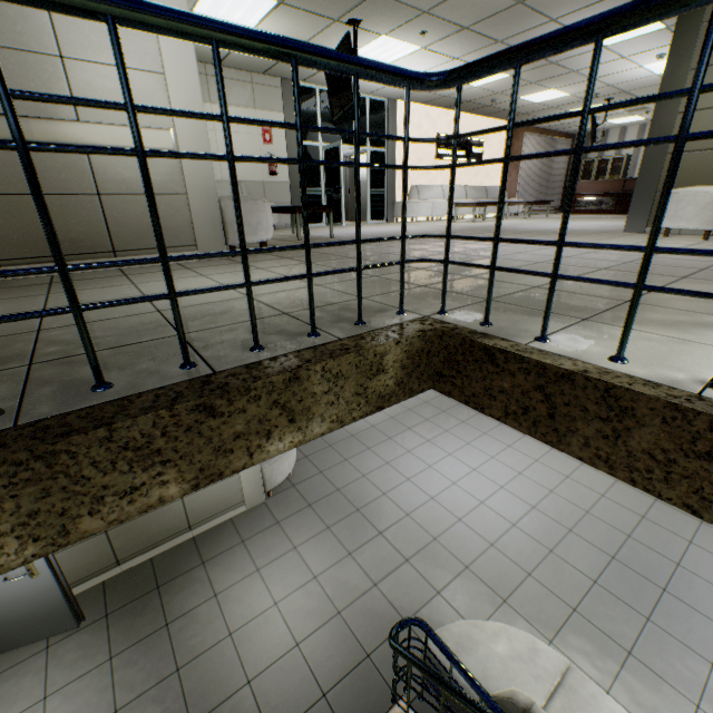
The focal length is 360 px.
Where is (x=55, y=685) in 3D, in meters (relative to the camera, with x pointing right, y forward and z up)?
(-2.77, 3.28, -3.03)

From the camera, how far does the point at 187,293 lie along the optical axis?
3.78ft

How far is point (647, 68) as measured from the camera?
8.23 metres

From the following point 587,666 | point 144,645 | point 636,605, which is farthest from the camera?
point 636,605

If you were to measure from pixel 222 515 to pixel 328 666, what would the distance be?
235 cm

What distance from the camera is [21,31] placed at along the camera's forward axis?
2627 millimetres

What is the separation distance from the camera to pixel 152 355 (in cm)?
133

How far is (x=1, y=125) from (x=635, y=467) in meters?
4.35

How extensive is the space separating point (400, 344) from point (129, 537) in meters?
4.59

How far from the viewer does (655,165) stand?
5.36 m

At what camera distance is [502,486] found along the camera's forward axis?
17.9 ft

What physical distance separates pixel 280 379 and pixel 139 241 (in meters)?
3.17

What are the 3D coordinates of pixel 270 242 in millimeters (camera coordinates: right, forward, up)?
(-1377, 5688, 1822)

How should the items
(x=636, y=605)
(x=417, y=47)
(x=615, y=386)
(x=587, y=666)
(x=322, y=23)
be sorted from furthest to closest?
(x=417, y=47) → (x=322, y=23) → (x=636, y=605) → (x=587, y=666) → (x=615, y=386)

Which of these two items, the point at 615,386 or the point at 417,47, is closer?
the point at 615,386

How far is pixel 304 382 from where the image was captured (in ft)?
4.00

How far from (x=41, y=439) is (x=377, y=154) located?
11.5 m

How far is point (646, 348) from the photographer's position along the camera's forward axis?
1291 millimetres

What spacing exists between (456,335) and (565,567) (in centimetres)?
430

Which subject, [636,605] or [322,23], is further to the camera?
[322,23]

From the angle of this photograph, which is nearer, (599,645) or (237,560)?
(599,645)

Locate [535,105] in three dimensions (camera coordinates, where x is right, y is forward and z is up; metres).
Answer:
(5.58, 11.13, 7.85)

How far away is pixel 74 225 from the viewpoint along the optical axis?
10.2 ft
